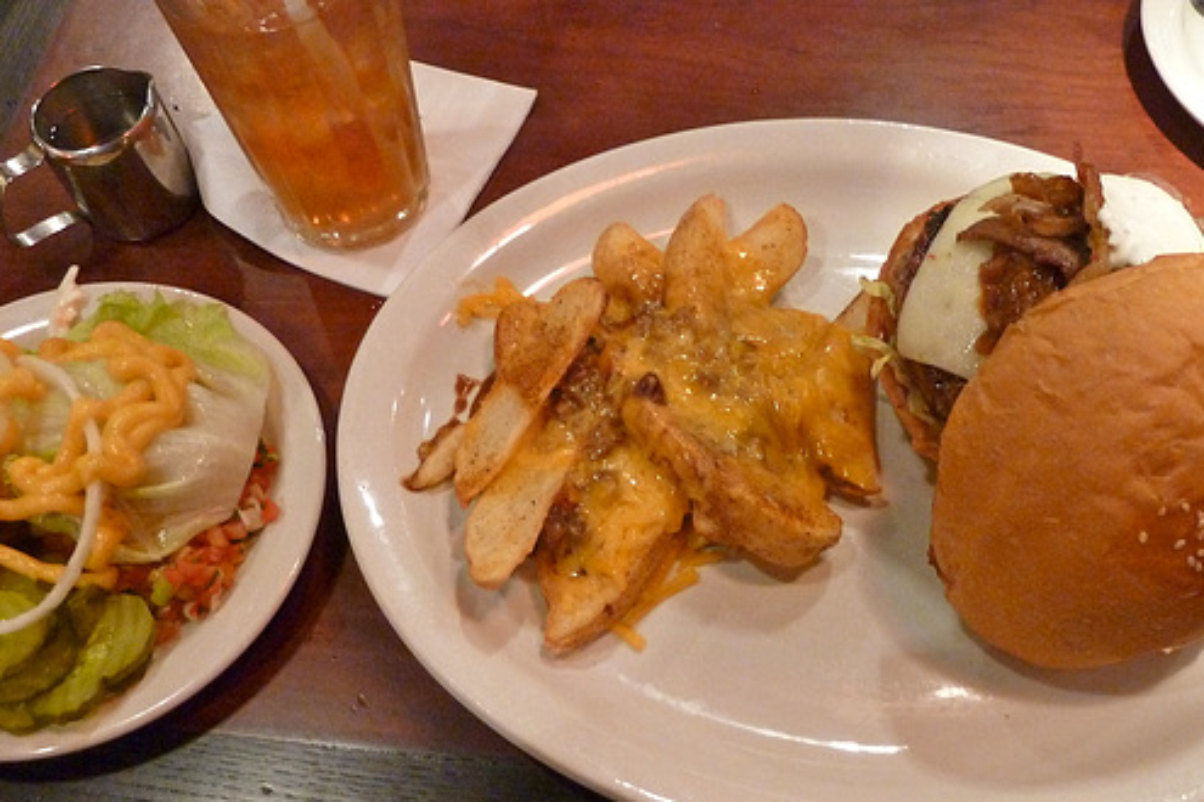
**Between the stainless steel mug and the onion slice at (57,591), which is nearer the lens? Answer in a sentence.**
That's the onion slice.

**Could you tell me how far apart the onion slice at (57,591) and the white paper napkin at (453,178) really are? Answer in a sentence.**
The distance is about 0.208 m.

